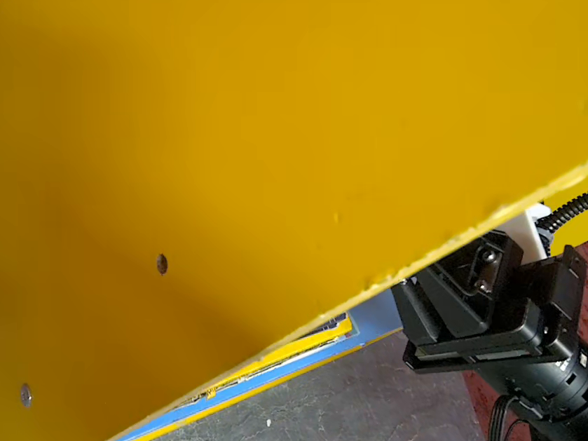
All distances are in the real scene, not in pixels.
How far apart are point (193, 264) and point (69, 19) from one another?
0.11m

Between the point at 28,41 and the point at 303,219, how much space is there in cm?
16.3

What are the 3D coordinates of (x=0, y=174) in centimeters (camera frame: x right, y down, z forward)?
(-14.9, -2.2, 21.9)

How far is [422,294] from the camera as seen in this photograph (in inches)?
11.39

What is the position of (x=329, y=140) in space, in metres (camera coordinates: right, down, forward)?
(0.007, -0.016, 0.105)

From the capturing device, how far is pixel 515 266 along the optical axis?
29.7 cm

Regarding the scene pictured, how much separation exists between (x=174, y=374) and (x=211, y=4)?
99mm

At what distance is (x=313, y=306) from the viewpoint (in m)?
0.11

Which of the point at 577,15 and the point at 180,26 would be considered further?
the point at 180,26

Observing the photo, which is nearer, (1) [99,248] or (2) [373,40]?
(2) [373,40]

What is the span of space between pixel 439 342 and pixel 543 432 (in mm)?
87

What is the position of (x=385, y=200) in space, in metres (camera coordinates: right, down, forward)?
(0.017, -0.004, 0.098)

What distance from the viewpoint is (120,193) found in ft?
0.50

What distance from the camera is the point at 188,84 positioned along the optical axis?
0.13m

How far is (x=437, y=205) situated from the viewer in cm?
9.2

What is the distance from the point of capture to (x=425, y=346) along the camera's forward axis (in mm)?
297

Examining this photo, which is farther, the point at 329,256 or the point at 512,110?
the point at 329,256

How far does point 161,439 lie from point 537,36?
404 millimetres

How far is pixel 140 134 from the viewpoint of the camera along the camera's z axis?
0.15 metres

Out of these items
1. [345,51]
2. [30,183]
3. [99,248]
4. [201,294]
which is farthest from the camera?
[30,183]

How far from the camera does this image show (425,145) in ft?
0.30

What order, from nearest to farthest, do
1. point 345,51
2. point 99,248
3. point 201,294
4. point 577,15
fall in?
point 577,15
point 345,51
point 201,294
point 99,248

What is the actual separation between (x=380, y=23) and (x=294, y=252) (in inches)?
1.87
